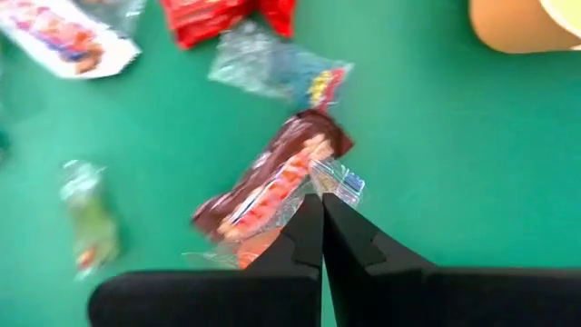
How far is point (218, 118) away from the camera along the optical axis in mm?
177

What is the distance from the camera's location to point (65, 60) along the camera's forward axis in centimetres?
16.0

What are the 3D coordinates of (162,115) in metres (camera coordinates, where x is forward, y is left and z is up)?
(0.179, 0.077, 0.029)

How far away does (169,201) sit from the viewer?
7.28 inches

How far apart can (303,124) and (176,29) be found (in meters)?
0.09

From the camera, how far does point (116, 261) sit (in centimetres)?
19.1

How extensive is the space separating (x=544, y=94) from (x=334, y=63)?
12.0cm

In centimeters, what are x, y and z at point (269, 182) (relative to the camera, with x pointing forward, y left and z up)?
(15.5, 1.0, -1.0)

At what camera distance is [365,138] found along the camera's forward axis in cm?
17.4

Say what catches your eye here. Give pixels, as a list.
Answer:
- clear wrapper [338,180]

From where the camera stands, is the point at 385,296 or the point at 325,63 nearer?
the point at 385,296

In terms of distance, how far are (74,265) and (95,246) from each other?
30 millimetres

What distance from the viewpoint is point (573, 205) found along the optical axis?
171mm

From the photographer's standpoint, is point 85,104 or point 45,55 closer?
point 45,55

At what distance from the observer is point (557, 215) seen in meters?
0.17

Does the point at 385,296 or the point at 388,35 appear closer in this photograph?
the point at 385,296

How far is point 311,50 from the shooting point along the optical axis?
17.0cm

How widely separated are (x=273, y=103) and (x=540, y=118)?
154mm
